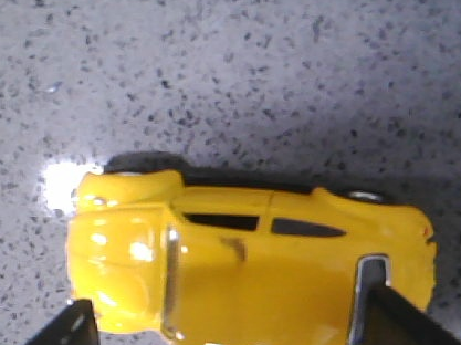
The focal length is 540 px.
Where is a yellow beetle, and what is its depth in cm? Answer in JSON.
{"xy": [245, 274], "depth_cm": 13.3}
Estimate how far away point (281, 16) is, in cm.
15.6
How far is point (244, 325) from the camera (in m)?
0.136
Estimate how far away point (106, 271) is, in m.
0.151
